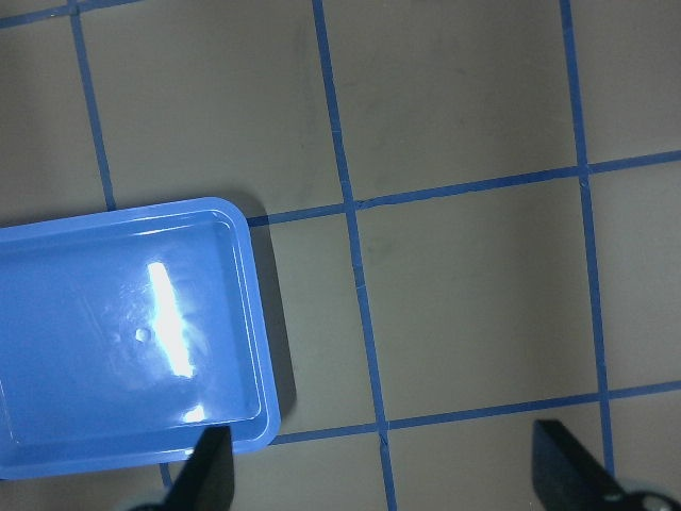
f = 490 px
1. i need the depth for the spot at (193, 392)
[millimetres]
534 millimetres
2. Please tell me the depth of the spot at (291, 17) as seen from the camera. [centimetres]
48.4 centimetres
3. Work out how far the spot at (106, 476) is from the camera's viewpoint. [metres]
0.551 metres
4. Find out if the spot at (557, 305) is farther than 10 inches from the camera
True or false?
True
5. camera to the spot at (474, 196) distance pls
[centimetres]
50.3 centimetres
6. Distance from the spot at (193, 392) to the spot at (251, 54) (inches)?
14.0 inches
